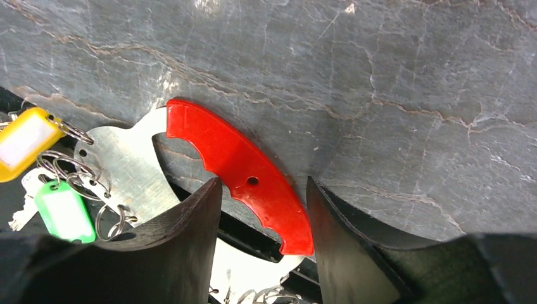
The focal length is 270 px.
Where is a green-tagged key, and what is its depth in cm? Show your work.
Location: (62, 210)
Endpoints: (45, 224), (83, 205)
Apparent size = sqrt((83 - 45)^2 + (224 - 205)^2) = 42 px
True size ≈ 2.4 cm
Depth = focal length * true size / apparent size = 270 * 2.4 / 42 = 15.4 cm
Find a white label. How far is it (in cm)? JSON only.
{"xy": [34, 132], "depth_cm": 14.7}
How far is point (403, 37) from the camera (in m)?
0.122
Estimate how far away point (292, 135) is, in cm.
14.2
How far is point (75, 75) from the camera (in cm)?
13.5
